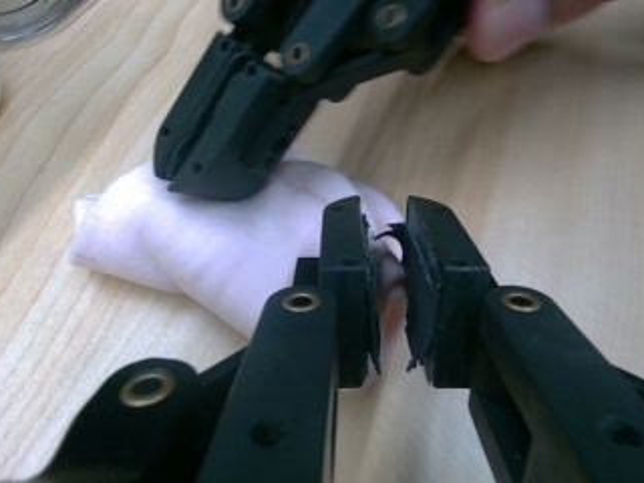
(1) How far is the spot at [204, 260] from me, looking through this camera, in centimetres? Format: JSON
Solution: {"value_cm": 10.8}
